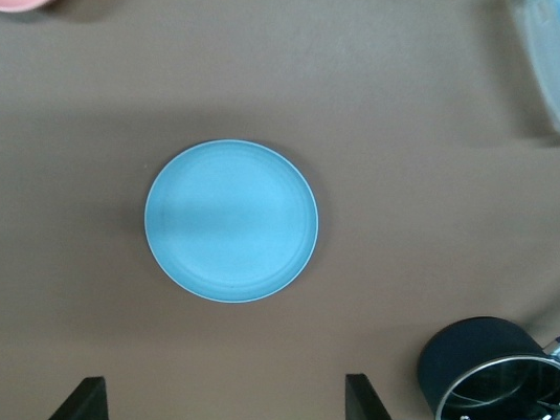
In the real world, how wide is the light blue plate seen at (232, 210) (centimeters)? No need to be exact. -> Approximately 20 centimeters.
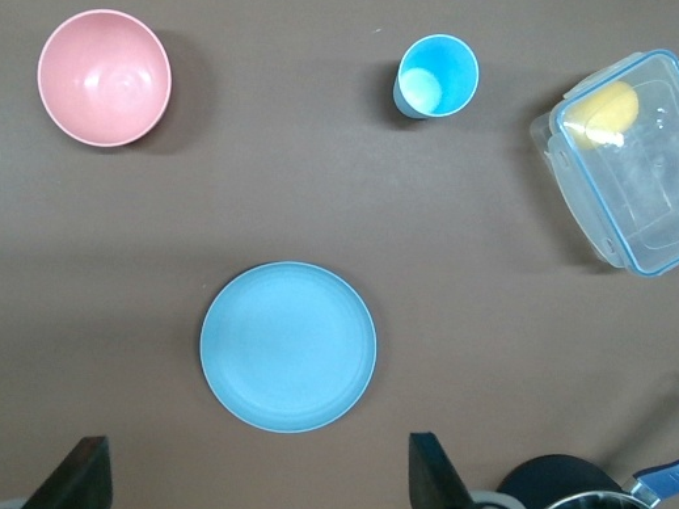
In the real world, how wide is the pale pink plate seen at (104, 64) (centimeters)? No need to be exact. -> Approximately 13 centimeters.
